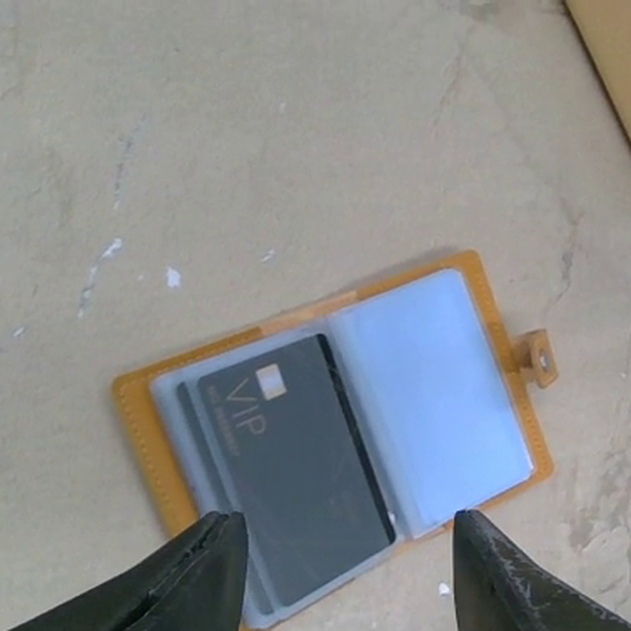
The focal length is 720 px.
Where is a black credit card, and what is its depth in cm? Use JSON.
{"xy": [302, 491], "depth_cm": 25.6}
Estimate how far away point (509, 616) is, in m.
0.089
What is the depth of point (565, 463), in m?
0.337
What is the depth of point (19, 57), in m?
0.230
